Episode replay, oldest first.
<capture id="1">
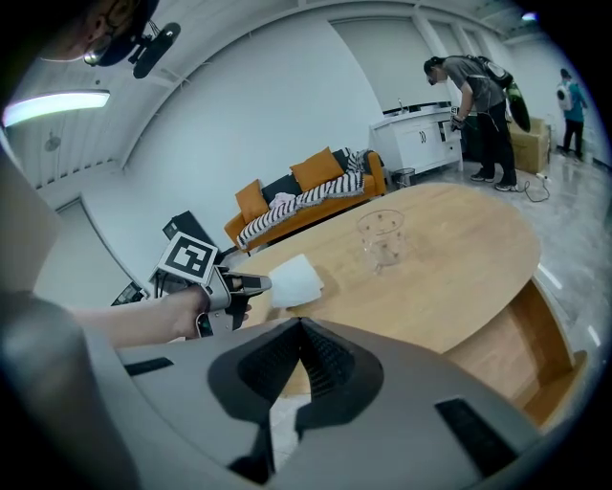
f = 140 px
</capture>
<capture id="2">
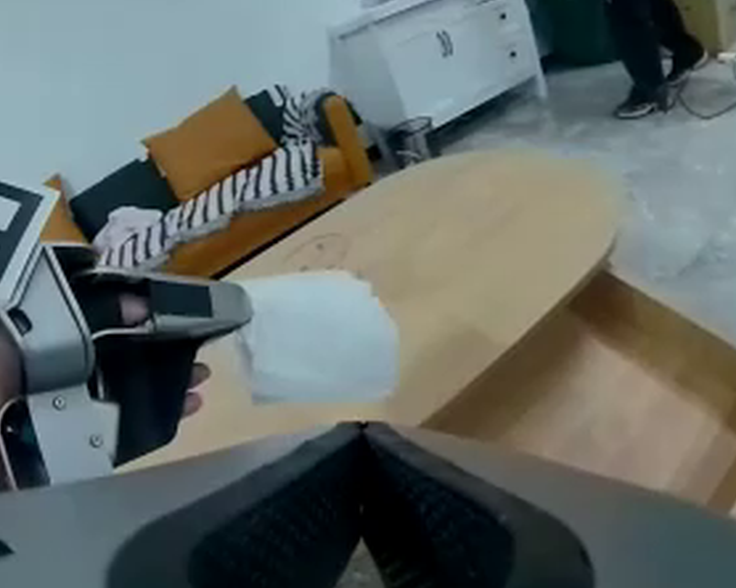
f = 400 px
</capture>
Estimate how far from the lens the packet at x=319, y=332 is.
~0.250 m
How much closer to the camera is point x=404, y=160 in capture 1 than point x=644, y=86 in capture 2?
0.251 m
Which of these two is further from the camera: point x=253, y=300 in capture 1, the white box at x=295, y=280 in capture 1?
Point x=253, y=300 in capture 1
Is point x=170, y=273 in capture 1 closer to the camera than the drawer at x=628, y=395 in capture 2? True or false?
True
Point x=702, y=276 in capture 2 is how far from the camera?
~0.792 m
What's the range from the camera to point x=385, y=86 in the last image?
~1.730 m
